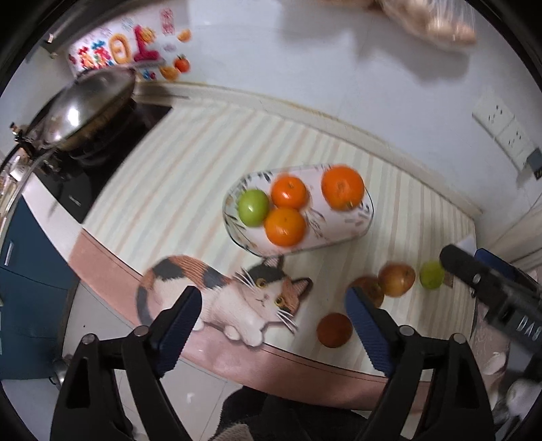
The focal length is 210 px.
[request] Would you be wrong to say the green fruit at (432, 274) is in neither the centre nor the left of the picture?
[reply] no
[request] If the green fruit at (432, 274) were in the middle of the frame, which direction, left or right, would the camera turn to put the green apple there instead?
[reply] left
